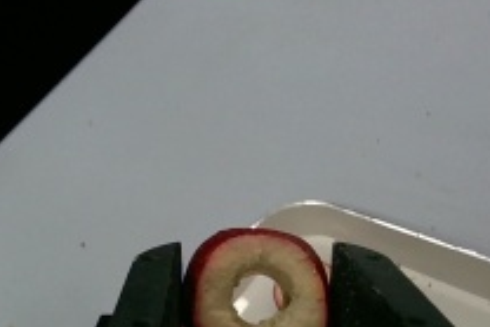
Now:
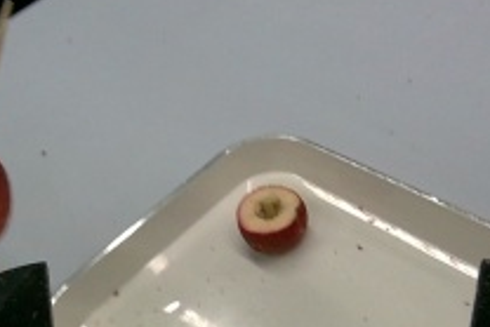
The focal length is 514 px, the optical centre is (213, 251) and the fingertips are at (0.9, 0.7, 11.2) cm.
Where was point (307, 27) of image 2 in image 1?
[314, 72]
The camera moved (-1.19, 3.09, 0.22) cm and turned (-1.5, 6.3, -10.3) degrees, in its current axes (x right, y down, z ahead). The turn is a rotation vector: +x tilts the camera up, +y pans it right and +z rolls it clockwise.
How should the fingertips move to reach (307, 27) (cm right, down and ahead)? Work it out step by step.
In image 1: (314, 72)
Lens distortion: small
Corrected for the turn = (314, 72) rotated by (1.5, -6.3, 10.3) degrees = (288, 76)
Disparity in y = 76 - 27 = 49 px
Pixels from centre = 76 - 251 = -175 px
Depth = (focal length · move down - pixels from centre · move ahead) / disparity = (514 · 3.09 - (-175) · 0.22) / 49 = (1588.26 - (-38.5)) / 49 = 1626.76 / 49 = 33.2 cm
Right of the camera = (x - centre x) · depth / focal length = (307 - 213) · 33.2 / 514 = 6.1 cm
Down from the camera = (y - centre y) · depth / focal length = (27 - 251) · 33.2 / 514 = -14.5 cm
From the fingertips = (right, down, depth) - fingertips = (6.1, -14.5, 33.2) - (0.9, 0.7, 11.2) = (5.2, -15.2, 22.0) cm
Between the fingers? no
